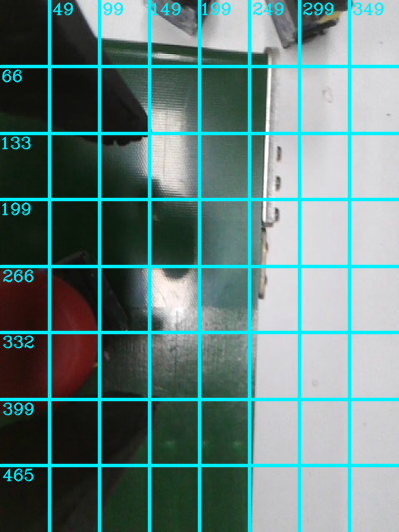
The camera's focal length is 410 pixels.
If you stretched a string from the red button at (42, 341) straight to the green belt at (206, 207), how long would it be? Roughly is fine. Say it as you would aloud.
Ten centimetres.
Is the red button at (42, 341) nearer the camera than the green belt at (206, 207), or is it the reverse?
The red button.
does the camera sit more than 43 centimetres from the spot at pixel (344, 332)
No.
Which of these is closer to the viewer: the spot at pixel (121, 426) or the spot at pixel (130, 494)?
The spot at pixel (121, 426).
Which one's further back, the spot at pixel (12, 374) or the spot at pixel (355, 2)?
The spot at pixel (355, 2).
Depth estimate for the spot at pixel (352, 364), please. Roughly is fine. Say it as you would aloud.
Twenty-seven centimetres.
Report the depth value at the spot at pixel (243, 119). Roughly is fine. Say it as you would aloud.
Eighteen centimetres.
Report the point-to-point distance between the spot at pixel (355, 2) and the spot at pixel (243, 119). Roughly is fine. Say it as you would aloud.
Fourteen centimetres.
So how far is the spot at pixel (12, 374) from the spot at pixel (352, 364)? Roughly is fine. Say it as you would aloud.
Twenty-two centimetres.
